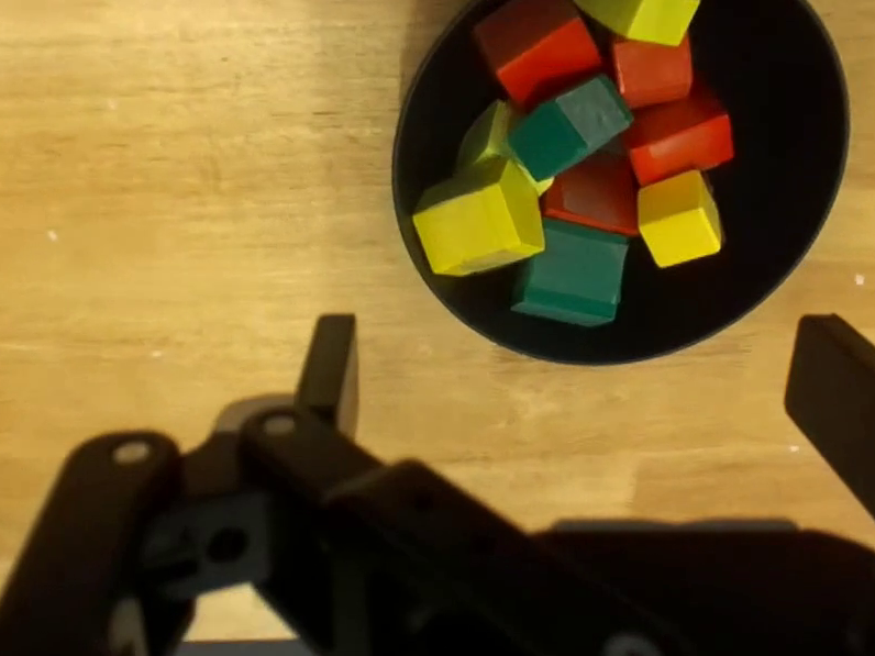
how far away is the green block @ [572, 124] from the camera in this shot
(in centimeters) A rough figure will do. Approximately 30 cm.
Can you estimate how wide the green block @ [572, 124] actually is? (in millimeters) Approximately 26 mm.
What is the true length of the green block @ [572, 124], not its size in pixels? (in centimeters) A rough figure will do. Approximately 5 cm.
